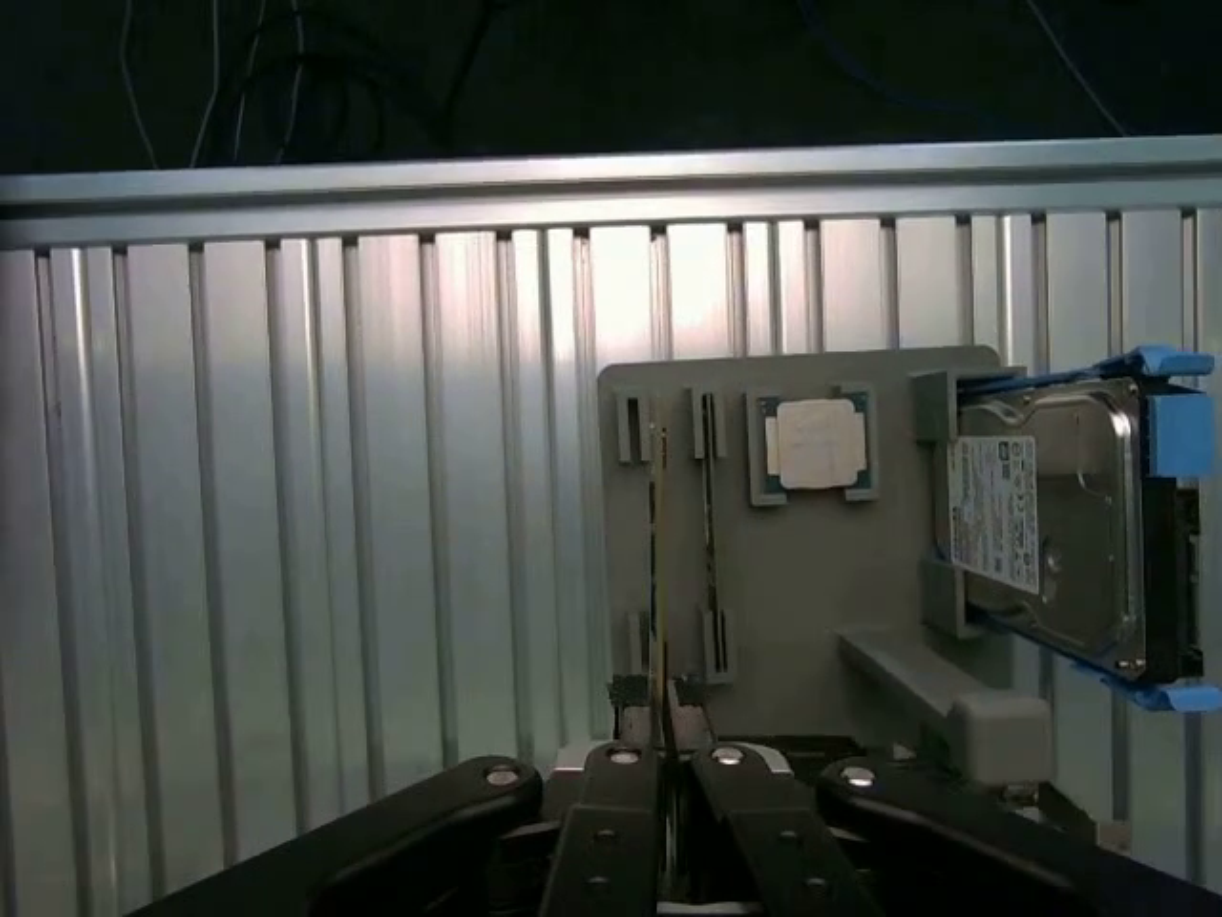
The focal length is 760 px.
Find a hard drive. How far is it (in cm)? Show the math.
Pixel: (1072, 543)
Edges: (1067, 384), (1077, 658)
Apparent span = sqrt((1077 - 1067)^2 + (658 - 384)^2) = 274 px
Real span ≈ 10.0 cm
Depth = focal length * real span / apparent span = 760 * 10.0 / 274 = 27.7 cm
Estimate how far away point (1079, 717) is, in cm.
39.5
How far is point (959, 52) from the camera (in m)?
1.234
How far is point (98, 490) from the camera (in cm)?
38.8
